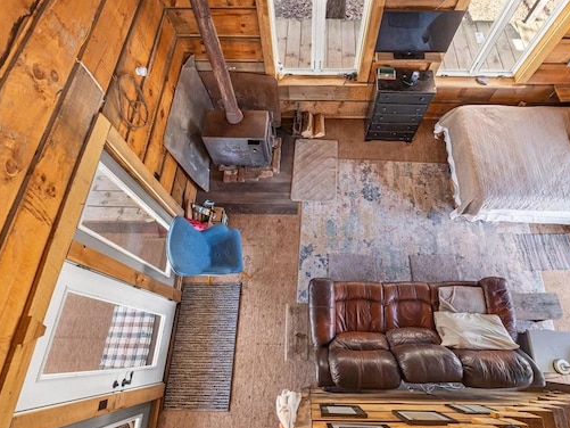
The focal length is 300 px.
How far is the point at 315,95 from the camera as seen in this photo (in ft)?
11.8

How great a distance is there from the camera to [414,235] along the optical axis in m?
3.22

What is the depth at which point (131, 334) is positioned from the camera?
7.75 ft

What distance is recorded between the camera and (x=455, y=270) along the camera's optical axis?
302 centimetres

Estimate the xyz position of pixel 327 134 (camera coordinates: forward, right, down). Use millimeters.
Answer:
(3884, 560, -1019)

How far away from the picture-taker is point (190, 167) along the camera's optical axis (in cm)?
324

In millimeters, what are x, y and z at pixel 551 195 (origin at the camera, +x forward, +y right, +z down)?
(2690, 2561, -181)

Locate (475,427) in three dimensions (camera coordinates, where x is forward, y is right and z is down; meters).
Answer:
(1.19, 0.81, 0.91)

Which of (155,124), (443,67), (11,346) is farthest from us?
(443,67)

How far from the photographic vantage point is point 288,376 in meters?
2.76

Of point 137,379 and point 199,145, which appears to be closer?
point 137,379

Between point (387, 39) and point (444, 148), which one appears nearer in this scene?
point (387, 39)

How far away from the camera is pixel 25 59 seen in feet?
5.13

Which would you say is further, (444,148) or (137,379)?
(444,148)

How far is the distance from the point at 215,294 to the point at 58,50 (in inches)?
88.6

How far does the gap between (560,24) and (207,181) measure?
3.84 m

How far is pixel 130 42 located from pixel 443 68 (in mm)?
3107

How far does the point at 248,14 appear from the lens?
2.87 m

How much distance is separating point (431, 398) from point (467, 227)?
1969 mm

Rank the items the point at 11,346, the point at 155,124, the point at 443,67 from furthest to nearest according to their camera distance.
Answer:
the point at 443,67 → the point at 155,124 → the point at 11,346

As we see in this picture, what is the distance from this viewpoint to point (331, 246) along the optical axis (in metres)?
3.23

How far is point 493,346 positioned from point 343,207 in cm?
191

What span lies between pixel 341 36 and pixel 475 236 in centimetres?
272
